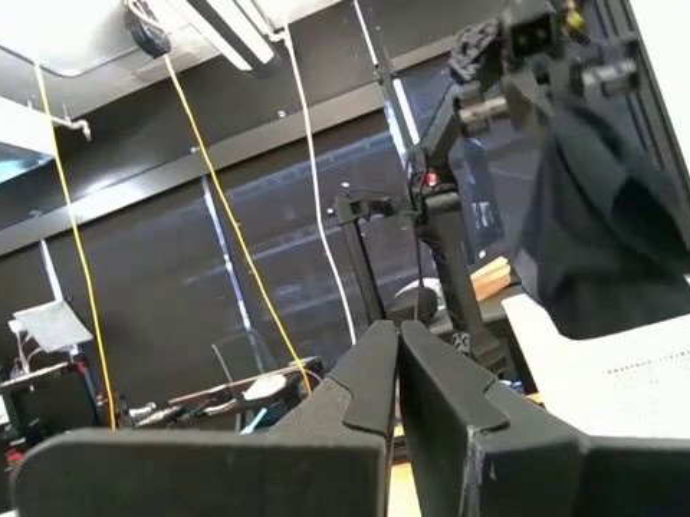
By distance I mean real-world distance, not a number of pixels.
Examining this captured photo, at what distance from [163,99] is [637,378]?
3.48m

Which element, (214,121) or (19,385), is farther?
(214,121)

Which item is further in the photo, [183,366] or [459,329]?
[183,366]

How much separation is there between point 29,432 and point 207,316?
120.5 centimetres

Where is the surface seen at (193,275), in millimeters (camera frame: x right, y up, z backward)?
(-1043, -114, -3188)

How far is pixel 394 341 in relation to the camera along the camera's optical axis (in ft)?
0.30

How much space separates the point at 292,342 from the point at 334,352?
0.29 meters

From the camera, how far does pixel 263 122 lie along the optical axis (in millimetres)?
3153

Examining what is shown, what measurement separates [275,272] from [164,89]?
59.47 inches

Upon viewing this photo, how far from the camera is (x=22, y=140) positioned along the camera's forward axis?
295.0cm

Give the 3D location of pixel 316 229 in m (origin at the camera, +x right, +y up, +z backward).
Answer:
(-0.187, 0.195, -3.104)

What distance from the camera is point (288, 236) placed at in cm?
312.6

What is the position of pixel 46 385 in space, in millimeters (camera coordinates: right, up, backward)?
(-1471, -627, -2258)

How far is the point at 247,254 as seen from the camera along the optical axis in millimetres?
3145

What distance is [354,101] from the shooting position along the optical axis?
10.098ft

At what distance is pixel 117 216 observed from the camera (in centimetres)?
325.9

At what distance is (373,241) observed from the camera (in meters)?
2.90

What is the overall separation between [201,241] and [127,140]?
2.999ft

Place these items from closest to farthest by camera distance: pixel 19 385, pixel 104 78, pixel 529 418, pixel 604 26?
1. pixel 529 418
2. pixel 604 26
3. pixel 19 385
4. pixel 104 78

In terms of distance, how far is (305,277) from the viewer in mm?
3105

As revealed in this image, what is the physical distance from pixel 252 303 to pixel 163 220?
2.824ft

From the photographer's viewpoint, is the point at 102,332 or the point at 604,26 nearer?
the point at 604,26

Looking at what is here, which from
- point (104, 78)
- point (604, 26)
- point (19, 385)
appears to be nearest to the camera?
point (604, 26)
